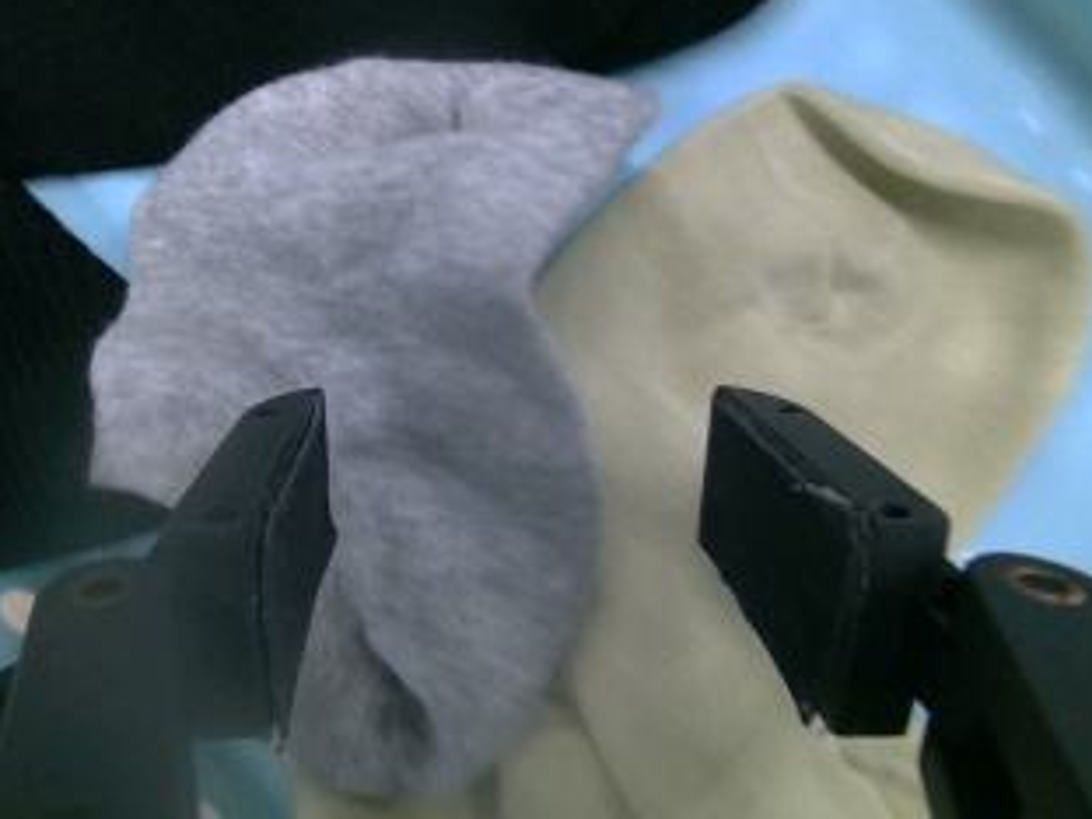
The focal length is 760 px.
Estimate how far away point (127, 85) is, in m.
0.136
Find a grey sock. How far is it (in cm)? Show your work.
Location: (362, 211)
Endpoints: (305, 769), (394, 64)
Apparent size = sqrt((394 - 305)^2 + (769 - 64)^2) = 711 px
True size ≈ 11.3 cm
Distance from the camera = focal length * true size / apparent size = 760 * 11.3 / 711 = 12.1 cm
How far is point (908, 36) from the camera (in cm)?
12.8
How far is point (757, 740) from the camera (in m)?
0.115
